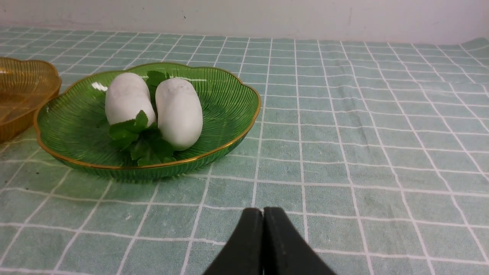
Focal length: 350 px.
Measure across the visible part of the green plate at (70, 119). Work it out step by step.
Physical size ≈ 23.7 cm
Edge pixels: (38, 142), (260, 101)
Size in pixels = √((260 − 38)² + (142 − 101)²) = 226 px
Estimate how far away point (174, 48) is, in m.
0.68
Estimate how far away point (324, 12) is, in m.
0.70
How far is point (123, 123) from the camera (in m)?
0.34
